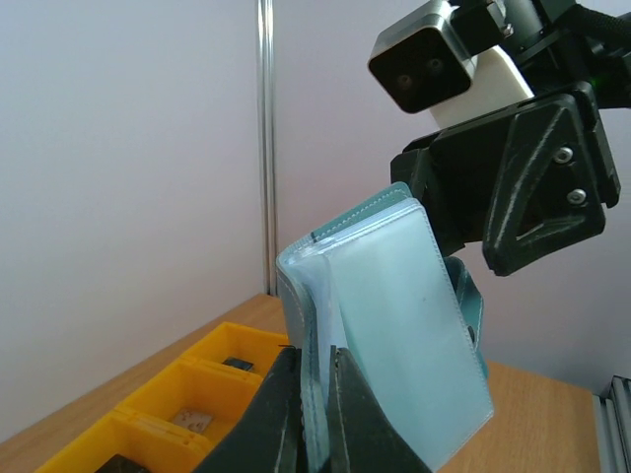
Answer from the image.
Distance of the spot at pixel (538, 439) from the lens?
Looks like 53.2 cm.
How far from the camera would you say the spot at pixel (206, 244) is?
79.9 cm or so.
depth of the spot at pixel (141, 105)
It's roughly 62.4 cm from the lens.
